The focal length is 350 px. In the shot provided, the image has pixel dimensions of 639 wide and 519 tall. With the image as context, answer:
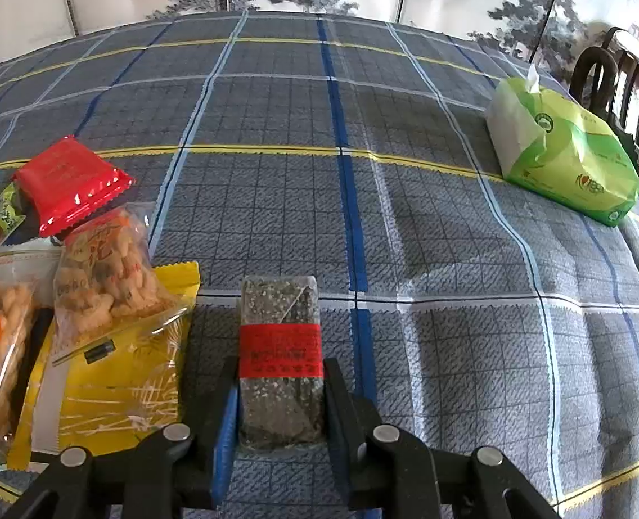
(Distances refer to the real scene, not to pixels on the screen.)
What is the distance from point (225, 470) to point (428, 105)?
306 mm

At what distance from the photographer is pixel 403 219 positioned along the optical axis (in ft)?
0.619

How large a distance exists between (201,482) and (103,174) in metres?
0.176

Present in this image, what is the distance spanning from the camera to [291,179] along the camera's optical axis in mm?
198

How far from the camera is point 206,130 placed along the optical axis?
22.1cm

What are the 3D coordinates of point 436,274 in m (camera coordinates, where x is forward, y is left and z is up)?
(0.167, -0.059, -0.007)

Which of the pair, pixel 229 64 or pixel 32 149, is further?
pixel 229 64

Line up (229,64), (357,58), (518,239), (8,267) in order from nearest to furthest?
1. (8,267)
2. (518,239)
3. (229,64)
4. (357,58)

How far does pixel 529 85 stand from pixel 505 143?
0.052m

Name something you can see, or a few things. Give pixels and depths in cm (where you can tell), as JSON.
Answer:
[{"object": "checked tablecloth", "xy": [427, 202], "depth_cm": 20.1}, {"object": "yellow packet", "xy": [118, 382], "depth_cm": 10.0}, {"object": "green tissue pack", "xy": [568, 157]}, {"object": "red label", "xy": [281, 337], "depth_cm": 10.8}, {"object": "red packet", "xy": [73, 185], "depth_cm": 15.9}]

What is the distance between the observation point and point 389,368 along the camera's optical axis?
13.7cm

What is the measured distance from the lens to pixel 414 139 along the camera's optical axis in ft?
0.790

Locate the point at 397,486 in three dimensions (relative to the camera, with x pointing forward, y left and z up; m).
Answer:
(0.057, -0.017, -0.045)

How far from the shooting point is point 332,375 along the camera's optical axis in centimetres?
10.3

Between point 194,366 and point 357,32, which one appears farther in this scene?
point 357,32

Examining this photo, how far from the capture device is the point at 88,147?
0.672 feet

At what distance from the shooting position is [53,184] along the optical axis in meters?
0.159

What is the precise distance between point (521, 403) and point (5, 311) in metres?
0.228
